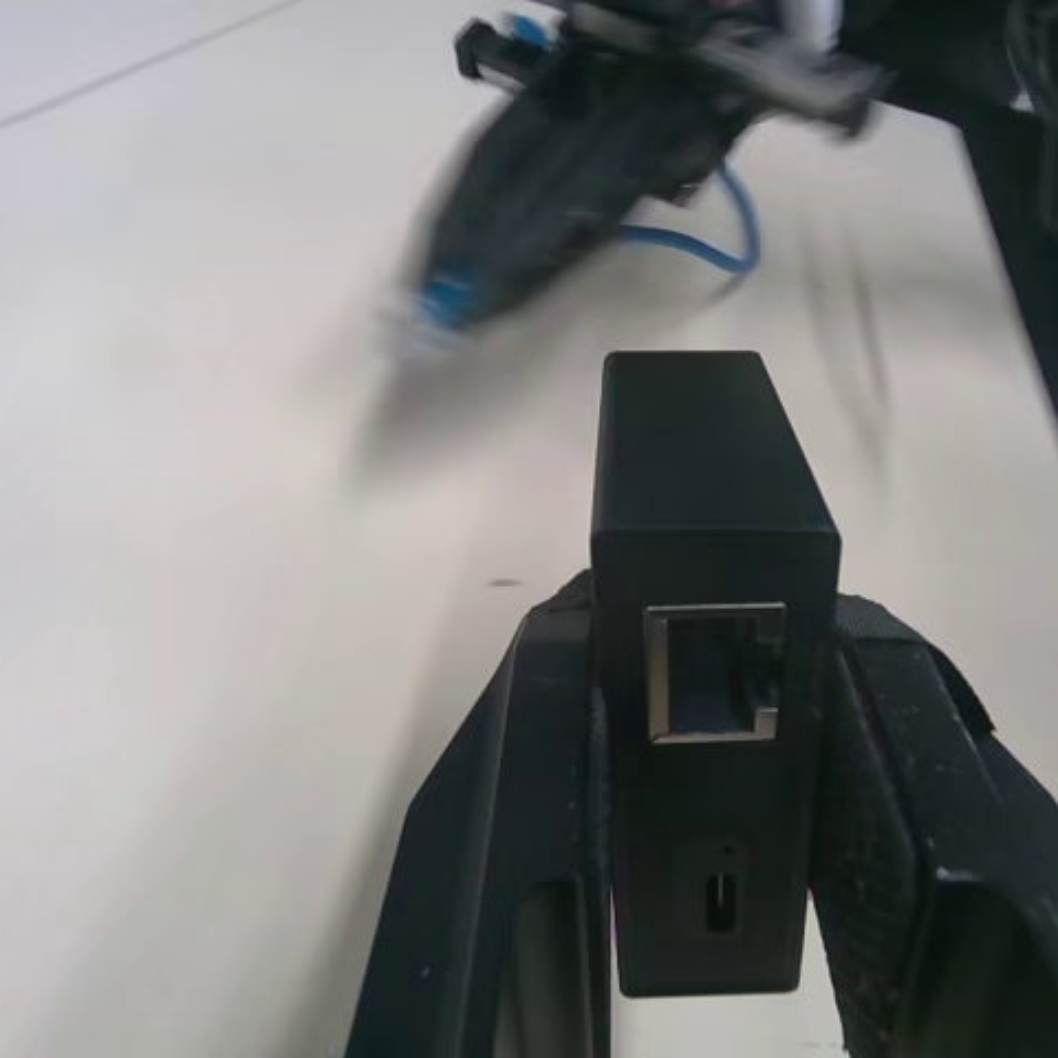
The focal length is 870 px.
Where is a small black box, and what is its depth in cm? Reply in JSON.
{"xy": [715, 541], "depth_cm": 7.0}
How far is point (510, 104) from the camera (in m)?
0.188
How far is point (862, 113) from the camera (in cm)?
19.2
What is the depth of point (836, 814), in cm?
7.2
